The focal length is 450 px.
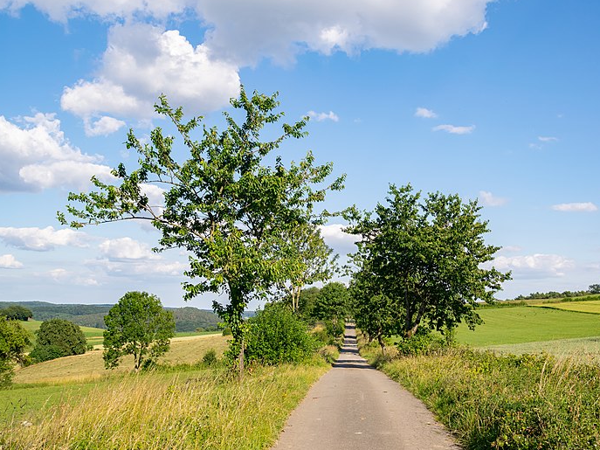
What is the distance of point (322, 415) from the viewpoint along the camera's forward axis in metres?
12.0

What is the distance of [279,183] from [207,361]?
171 ft

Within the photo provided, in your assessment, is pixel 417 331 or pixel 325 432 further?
pixel 417 331

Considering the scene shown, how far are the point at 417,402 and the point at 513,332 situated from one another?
59631mm

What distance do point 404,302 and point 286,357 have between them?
14.5 meters

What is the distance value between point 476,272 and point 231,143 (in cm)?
2176

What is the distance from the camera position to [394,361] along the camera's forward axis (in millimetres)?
29328

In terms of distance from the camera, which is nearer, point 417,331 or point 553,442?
point 553,442

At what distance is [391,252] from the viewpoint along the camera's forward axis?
32.5 m

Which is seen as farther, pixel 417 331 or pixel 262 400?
pixel 417 331

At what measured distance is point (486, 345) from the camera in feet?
161

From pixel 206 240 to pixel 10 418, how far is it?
8.22 metres

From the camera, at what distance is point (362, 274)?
36692 mm

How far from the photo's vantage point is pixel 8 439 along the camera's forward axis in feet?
19.1

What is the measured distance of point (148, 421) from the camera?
7.48 metres

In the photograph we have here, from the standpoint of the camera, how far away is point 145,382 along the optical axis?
915 cm

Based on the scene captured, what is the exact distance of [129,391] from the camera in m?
8.19

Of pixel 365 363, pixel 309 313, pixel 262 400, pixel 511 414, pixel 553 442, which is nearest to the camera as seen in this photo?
pixel 553 442

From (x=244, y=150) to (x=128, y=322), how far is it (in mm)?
49441

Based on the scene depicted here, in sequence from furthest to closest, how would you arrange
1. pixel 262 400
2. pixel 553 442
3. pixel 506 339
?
pixel 506 339 → pixel 262 400 → pixel 553 442

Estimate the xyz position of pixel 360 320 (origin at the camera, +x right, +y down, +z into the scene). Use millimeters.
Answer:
(6057, 9560, 45159)

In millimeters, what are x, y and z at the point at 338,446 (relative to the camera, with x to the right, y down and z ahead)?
(752, 4312, 8796)

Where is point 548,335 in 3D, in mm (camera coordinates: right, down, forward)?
(32796, 14513, 58270)
